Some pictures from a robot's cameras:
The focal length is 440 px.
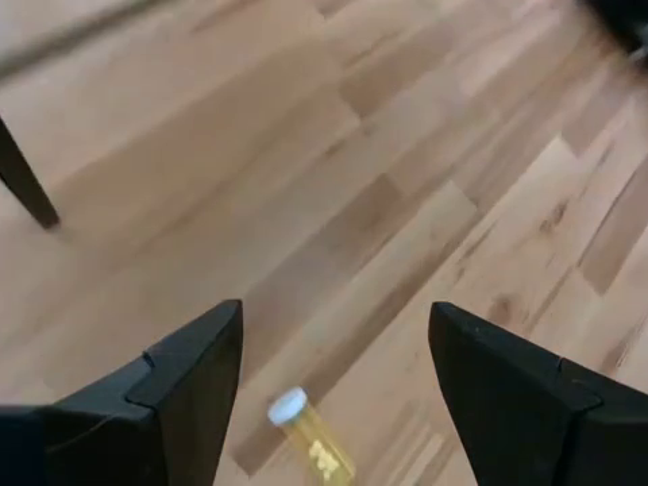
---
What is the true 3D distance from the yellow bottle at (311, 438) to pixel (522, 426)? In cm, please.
24.5 cm
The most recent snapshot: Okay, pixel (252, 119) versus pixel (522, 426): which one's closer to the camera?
pixel (522, 426)
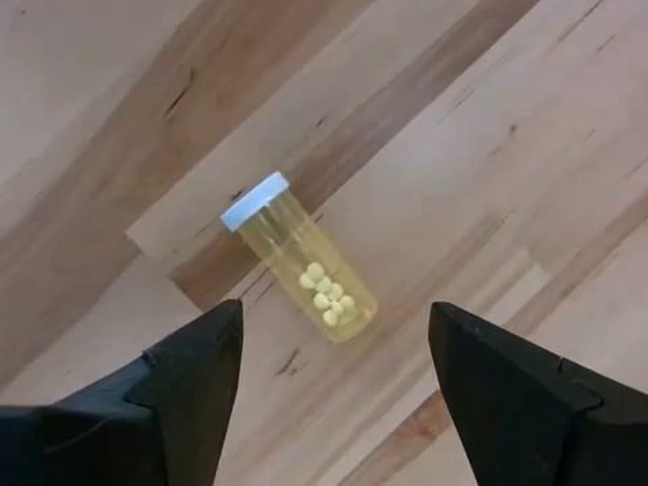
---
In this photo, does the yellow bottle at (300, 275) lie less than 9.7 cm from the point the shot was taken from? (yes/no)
no
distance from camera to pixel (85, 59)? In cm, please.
16.4 cm
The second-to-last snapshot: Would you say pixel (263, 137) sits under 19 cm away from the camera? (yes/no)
no
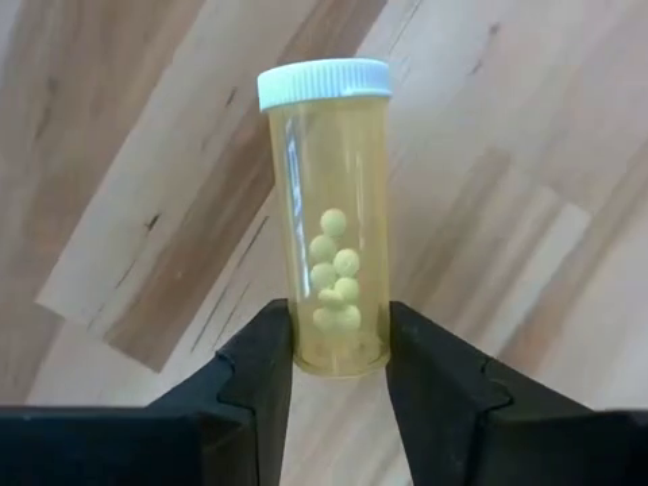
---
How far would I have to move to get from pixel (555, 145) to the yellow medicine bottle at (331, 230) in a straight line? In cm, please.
8.4 cm
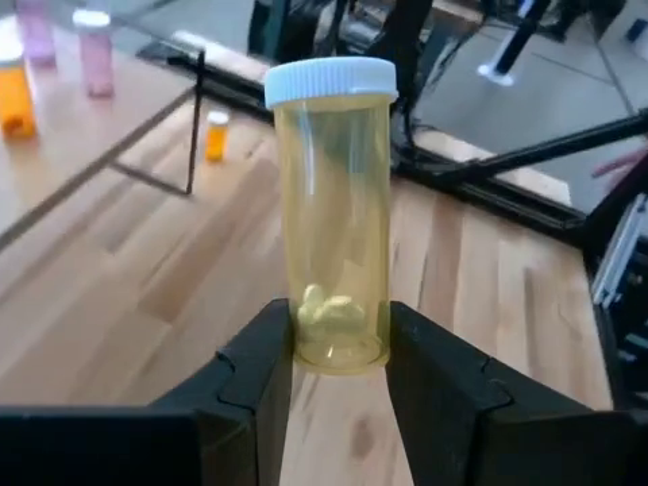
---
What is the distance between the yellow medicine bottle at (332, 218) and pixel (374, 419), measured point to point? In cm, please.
33.9 cm
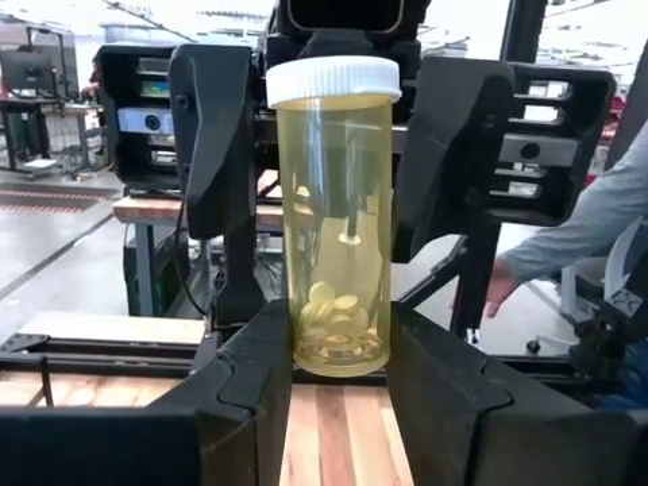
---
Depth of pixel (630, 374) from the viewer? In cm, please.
71.8 cm
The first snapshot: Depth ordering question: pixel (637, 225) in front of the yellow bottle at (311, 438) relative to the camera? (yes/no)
no
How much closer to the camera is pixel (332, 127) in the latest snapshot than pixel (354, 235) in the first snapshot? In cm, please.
24.8 cm
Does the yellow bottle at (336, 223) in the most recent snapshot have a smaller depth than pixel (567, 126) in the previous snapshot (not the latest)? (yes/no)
yes
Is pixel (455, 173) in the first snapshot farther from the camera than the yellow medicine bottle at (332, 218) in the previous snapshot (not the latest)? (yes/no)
yes
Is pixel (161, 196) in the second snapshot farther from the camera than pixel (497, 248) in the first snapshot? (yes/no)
no
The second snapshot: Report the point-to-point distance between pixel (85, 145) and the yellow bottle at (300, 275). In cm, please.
9.8 cm
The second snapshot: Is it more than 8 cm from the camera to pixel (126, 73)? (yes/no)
yes
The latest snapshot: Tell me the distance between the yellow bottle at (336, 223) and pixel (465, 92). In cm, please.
8.4 cm
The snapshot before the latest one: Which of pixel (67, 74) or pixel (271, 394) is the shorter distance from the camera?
pixel (271, 394)
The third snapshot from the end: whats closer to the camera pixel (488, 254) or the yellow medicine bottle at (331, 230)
the yellow medicine bottle at (331, 230)
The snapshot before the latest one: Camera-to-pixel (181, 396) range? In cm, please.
6.1 cm
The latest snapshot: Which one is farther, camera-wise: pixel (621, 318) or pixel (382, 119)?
pixel (621, 318)
